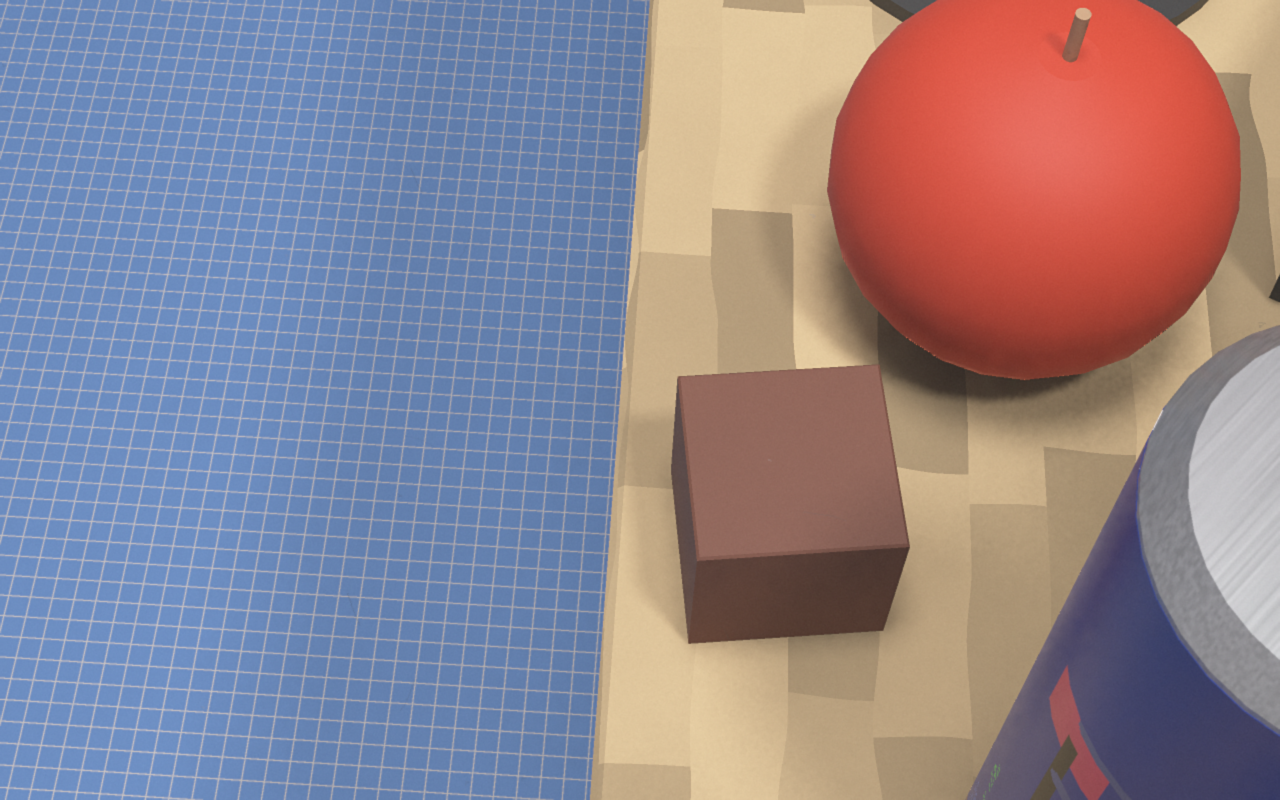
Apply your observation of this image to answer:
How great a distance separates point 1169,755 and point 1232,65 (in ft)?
0.75

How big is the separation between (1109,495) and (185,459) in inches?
40.56

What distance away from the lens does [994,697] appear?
32.6 cm

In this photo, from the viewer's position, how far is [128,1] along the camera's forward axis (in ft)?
4.93

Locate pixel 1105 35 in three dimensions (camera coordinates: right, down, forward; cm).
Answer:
(7.6, -6.0, 31.6)

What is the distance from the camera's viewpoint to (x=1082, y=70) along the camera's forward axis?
311mm

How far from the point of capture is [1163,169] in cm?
30.9

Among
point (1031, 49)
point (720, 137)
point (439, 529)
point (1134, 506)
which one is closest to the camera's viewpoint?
point (1134, 506)

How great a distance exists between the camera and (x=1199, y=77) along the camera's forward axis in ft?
1.05

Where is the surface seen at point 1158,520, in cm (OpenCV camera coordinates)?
(5.3, 1.2, 19.6)

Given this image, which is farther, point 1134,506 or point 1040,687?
point 1040,687

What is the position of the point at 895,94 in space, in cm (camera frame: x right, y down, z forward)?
(4.2, -5.1, 32.1)

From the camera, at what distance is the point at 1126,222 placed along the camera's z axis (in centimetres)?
30.9

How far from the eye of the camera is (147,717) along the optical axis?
120.7 centimetres

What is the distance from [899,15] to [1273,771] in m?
0.24

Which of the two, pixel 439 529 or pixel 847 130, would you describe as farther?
pixel 439 529

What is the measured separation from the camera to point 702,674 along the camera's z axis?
1.074 feet

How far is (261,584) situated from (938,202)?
998 millimetres

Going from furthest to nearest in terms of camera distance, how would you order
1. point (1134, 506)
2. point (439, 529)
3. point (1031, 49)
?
point (439, 529) > point (1031, 49) > point (1134, 506)

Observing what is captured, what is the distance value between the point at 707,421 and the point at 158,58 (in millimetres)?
1248

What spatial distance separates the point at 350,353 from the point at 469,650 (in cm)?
24.0

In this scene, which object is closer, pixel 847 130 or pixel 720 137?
pixel 847 130

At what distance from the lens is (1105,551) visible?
213mm
